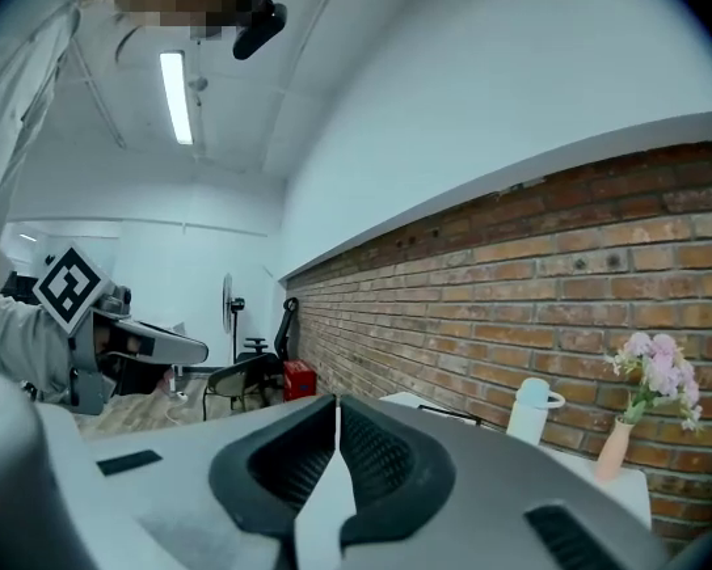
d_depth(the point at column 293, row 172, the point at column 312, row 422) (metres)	2.6
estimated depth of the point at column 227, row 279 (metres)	2.1
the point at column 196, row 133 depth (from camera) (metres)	1.7
